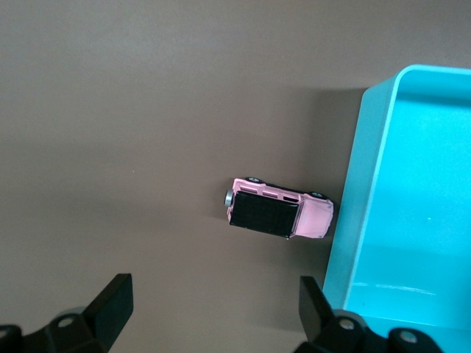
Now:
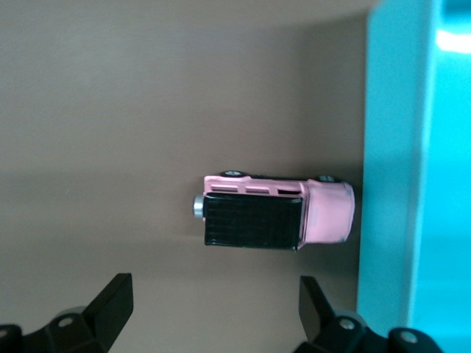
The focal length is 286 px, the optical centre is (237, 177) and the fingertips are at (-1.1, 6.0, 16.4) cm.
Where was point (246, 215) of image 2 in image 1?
[261, 210]
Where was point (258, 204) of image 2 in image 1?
[270, 204]
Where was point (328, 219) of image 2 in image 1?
[313, 221]
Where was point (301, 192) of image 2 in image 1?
[298, 200]
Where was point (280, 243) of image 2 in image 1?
[279, 231]
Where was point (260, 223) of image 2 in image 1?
[268, 216]
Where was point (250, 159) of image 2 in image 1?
[267, 172]
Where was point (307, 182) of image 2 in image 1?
[303, 195]
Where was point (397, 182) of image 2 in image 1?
[358, 204]
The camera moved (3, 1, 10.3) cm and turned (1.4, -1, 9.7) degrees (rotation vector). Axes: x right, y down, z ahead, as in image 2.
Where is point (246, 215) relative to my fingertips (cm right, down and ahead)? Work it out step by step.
In image 1: (261, 210)
Lens distortion: small
With the camera's turn undone = (261, 210) rotated by (-1.4, 1, -9.7) degrees = (272, 212)
Shift in x = 272 − 246 = 26 px
Pixels from centre = 272 − 237 = 35 px
Depth = (focal length × move right − pixels from centre × move ahead) ÷ shift = (286 × 3 − 35 × 10.3) ÷ 26 = (858 − 360.5) ÷ 26 = 497.5 ÷ 26 = 19.1 cm
Right of the camera = (x − centre x) × depth ÷ focal length = (246 − 237) × 19.1 ÷ 286 = 0.6 cm
Down from the camera = (y − centre y) × depth ÷ focal length = (215 − 177) × 19.1 ÷ 286 = 2.5 cm
From the fingertips = (right, down, depth) − fingertips = (0.6, 2.5, 19.1) − (-1.1, 6.0, 16.4) = (1.7, -3.5, 2.7) cm
Would the fingertips close on that exact spot? no
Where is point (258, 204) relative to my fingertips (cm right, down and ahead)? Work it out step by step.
In image 1: (270, 204)
Lens distortion: small
With the camera's turn undone = (270, 204) rotated by (-1.4, 1, -9.7) degrees = (280, 205)
Shift in x = 280 − 258 = 22 px
Pixels from centre = 280 − 237 = 43 px
Depth = (focal length × move right − pixels from centre × move ahead) ÷ shift = (286 × 3 − 43 × 10.3) ÷ 22 = (858 − 442.9) ÷ 22 = 415.1 ÷ 22 = 18.9 cm
Right of the camera = (x − centre x) × depth ÷ focal length = (258 − 237) × 18.9 ÷ 286 = 1.4 cm
Down from the camera = (y − centre y) × depth ÷ focal length = (204 − 177) × 18.9 ÷ 286 = 1.8 cm
From the fingertips = (right, down, depth) − fingertips = (1.4, 1.8, 18.9) − (-1.1, 6.0, 16.4) = (2.5, -4.2, 2.5) cm
Would the fingertips close on that exact spot? no
